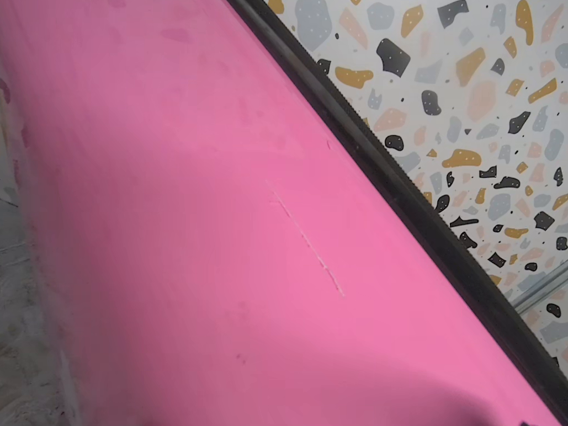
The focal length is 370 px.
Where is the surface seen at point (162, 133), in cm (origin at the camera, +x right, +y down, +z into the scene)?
(-3.7, -2.3, 12.5)

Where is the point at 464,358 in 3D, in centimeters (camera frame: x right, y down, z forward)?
(5.3, 4.0, 10.0)

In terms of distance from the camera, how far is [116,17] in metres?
0.149

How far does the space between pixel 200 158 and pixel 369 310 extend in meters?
0.068

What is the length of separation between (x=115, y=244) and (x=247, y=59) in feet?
0.270

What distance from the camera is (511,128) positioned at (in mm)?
609

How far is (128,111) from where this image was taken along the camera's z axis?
0.128 metres

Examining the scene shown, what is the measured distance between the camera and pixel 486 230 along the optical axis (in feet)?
2.404

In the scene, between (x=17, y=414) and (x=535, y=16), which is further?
(x=535, y=16)

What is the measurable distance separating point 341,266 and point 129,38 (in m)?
0.107

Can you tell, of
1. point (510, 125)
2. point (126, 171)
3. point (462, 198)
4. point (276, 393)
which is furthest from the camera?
point (462, 198)

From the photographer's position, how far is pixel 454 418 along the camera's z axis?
0.298ft

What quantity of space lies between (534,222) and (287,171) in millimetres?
807

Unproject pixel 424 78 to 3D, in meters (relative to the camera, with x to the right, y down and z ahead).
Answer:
(0.216, -0.191, 0.554)

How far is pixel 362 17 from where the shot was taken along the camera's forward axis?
0.504m

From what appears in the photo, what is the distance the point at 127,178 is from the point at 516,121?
675 mm

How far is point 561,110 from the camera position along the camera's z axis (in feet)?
1.953

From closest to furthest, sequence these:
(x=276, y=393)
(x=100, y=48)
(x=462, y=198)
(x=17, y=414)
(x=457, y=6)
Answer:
(x=276, y=393)
(x=100, y=48)
(x=17, y=414)
(x=457, y=6)
(x=462, y=198)

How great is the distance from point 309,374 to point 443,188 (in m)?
0.650

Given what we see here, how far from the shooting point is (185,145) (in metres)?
0.124

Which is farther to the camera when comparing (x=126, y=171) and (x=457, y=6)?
(x=457, y=6)

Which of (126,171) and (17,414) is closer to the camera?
(126,171)

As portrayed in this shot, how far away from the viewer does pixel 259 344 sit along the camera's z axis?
3.82 inches
